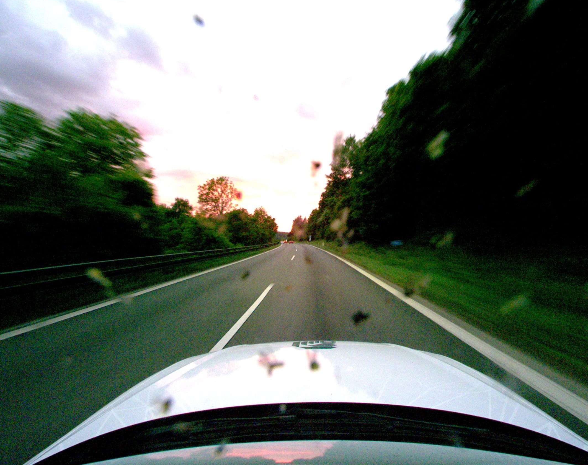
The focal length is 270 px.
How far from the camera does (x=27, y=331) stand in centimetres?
502

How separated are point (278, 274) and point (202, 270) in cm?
457

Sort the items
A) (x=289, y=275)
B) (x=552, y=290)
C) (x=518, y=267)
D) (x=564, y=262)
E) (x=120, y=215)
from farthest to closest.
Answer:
(x=120, y=215) → (x=289, y=275) → (x=518, y=267) → (x=564, y=262) → (x=552, y=290)

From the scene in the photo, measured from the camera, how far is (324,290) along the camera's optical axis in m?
7.82

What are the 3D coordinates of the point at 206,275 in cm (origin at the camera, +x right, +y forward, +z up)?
(-390, 1221, -187)

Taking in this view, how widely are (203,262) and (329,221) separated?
65.7 m

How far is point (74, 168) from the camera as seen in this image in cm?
1272

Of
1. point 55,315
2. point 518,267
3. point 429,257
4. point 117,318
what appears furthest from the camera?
point 429,257

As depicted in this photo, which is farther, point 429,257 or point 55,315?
point 429,257

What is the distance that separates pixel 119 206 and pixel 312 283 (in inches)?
415

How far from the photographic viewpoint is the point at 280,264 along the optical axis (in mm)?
17030

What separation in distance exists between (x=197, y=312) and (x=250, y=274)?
639 cm

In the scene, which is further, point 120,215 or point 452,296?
point 120,215

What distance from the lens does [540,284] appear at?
5.12m

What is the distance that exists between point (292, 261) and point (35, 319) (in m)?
14.4

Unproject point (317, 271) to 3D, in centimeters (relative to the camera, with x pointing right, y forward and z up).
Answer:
(117, 1286, -183)

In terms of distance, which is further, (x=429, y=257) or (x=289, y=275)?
(x=429, y=257)

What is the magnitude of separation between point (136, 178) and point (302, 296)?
49.5ft

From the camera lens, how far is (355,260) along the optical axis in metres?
17.9

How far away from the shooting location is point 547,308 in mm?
3933

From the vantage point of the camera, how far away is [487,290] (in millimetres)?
5499

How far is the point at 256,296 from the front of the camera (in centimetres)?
719

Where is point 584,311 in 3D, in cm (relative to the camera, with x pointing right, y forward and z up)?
(430, 369, -116)
